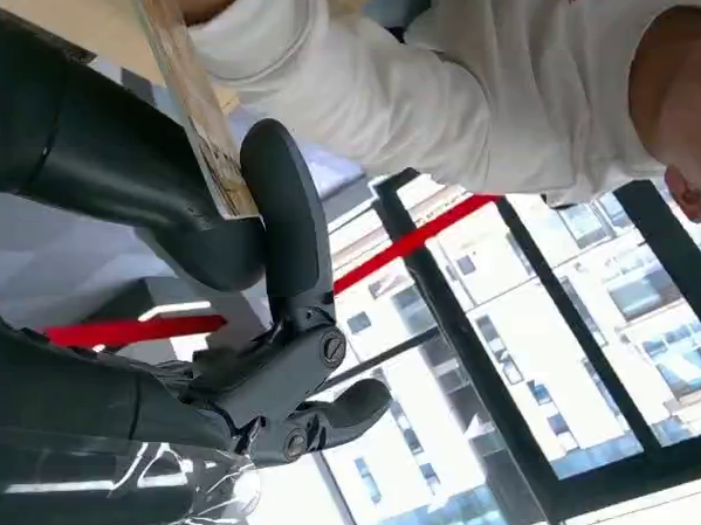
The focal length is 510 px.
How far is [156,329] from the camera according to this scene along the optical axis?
1129mm

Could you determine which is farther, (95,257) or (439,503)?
(439,503)

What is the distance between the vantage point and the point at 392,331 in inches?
155.07

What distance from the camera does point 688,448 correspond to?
2815mm

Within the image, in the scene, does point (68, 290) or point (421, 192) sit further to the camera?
point (421, 192)

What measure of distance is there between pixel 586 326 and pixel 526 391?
1.775 ft

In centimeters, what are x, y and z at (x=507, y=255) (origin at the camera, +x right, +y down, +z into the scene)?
(101.5, -4.7, 344.7)

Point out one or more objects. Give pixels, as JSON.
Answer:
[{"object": "thin wooden card", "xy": [198, 121]}]

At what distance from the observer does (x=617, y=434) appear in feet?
9.96

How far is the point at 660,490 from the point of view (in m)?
2.86

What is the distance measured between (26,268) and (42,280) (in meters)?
0.22

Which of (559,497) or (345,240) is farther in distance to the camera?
(345,240)

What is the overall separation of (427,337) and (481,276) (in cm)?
61.3

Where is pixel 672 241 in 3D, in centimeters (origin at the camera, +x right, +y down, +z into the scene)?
(171.3, -11.4, 289.1)

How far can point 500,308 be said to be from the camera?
11.199 feet

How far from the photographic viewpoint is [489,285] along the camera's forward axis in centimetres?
347.6

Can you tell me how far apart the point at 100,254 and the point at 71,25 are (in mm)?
2561

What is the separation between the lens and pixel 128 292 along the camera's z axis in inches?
133.09
